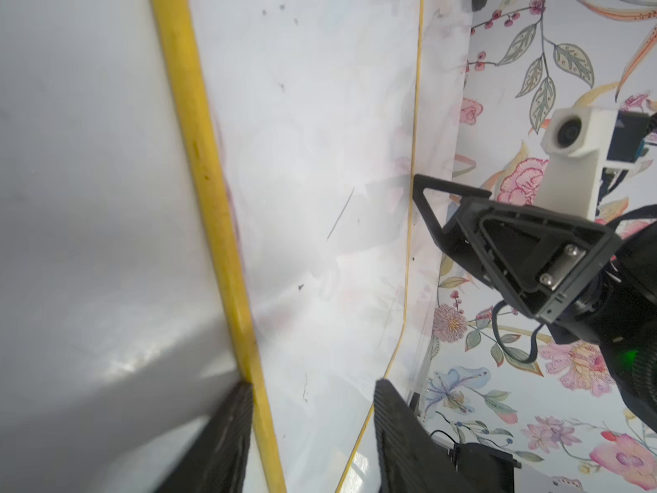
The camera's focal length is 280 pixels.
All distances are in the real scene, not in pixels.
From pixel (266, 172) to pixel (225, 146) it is 0.7 inches.
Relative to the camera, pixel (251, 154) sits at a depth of 3.1 inches.
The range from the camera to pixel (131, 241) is 2.2 inches.
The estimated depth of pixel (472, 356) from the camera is 26.9 inches.
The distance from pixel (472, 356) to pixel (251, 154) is 29.8 inches.
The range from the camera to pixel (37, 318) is 1.8 inches.
